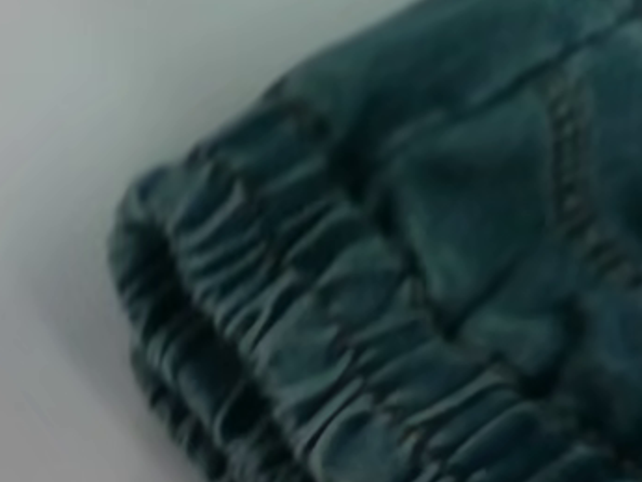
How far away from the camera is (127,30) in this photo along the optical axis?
0.955 ft

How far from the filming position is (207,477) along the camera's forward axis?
0.736 feet

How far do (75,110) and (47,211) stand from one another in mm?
30

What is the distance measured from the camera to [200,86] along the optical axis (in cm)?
28.5

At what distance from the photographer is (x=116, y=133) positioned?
0.893ft

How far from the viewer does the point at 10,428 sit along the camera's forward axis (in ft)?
0.747

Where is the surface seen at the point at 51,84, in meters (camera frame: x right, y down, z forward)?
(-0.066, -0.039, 0.277)

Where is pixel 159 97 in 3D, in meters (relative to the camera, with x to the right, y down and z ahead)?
(-0.040, -0.036, 0.280)

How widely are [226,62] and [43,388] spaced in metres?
0.101

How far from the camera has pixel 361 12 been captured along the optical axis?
309 millimetres

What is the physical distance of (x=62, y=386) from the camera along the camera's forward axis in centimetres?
23.5

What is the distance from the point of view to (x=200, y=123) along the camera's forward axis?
0.278 m

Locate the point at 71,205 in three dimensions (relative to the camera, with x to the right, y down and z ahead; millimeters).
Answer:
(-57, -8, 259)

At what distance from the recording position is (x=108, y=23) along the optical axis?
291 millimetres
